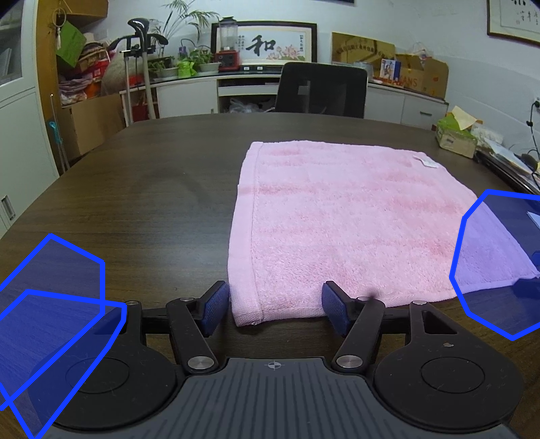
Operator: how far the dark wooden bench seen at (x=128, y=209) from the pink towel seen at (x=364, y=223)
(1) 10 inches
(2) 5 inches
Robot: 1
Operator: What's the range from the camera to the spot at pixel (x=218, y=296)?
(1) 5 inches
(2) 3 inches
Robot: 1
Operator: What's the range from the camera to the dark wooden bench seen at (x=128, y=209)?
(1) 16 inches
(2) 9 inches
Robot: 2
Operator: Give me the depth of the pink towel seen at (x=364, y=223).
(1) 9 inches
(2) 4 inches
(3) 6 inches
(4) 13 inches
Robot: 1
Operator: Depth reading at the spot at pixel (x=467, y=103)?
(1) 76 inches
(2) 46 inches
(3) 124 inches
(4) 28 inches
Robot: 2
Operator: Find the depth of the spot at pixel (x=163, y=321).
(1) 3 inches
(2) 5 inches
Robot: 1
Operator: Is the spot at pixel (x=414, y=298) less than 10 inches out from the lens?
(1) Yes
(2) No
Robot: 1
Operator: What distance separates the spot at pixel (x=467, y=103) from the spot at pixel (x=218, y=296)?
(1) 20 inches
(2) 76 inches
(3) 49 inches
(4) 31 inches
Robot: 2
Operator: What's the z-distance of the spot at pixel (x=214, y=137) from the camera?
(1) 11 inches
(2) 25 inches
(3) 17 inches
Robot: 3
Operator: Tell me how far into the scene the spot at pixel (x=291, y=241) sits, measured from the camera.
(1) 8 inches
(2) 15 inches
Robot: 1
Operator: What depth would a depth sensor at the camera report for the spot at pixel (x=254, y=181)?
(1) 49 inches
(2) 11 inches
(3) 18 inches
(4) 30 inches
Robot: 2
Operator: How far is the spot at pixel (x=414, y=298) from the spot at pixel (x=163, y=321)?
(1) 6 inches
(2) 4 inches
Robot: 1
